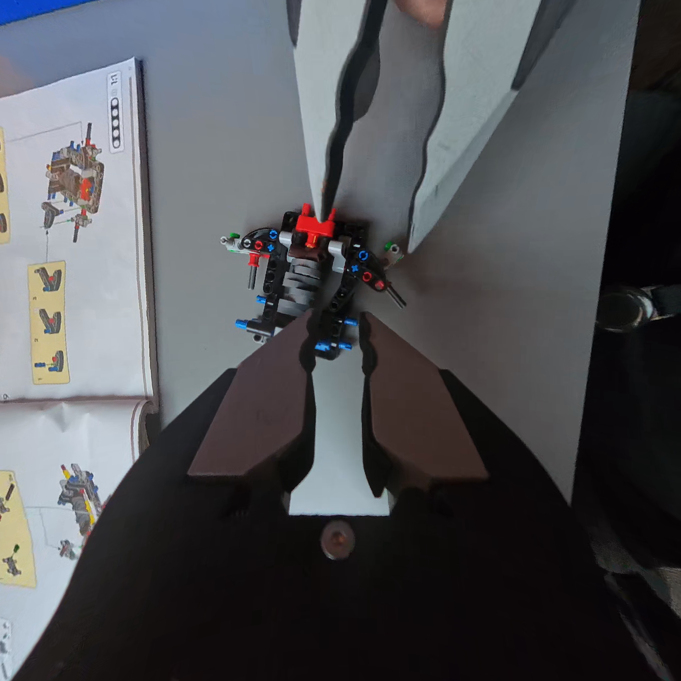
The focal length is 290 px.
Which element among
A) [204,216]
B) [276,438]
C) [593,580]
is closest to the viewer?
[593,580]

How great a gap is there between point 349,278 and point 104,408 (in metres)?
0.207

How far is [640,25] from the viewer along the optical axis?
741 mm

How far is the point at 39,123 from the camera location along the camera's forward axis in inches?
9.43

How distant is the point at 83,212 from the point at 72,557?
0.280 m

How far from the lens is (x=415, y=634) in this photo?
4.0cm

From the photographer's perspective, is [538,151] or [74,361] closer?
[538,151]

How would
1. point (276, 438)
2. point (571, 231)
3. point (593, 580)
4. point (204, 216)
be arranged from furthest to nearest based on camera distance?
point (204, 216), point (571, 231), point (276, 438), point (593, 580)

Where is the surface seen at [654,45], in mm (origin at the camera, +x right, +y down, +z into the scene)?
(806, -759, 734)

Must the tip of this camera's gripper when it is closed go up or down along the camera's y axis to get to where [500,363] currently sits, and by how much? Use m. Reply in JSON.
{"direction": "down", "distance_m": 0.029}

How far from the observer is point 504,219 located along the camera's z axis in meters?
0.171

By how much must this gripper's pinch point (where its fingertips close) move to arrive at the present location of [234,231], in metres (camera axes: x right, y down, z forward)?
(-0.077, -0.065, 0.055)

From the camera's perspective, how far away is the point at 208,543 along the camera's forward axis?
49 mm

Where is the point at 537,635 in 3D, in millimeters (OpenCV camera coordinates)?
(28, 41, 40)

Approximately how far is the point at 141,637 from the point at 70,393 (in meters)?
0.273

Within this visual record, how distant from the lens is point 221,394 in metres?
0.085

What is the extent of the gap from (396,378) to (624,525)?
30.6 cm

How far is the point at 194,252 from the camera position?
0.215m

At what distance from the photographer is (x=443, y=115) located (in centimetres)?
10.1

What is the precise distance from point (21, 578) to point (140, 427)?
198 millimetres

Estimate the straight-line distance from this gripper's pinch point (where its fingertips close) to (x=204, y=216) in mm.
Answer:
141

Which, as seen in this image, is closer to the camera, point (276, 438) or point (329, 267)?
point (276, 438)

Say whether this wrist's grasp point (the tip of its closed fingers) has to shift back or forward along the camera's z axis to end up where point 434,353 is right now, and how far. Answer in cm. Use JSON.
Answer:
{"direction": "forward", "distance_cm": 2.7}

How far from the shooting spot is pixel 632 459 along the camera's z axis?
0.681 ft

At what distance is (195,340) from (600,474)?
349mm

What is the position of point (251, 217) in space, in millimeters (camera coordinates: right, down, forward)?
(-64, -88, 205)
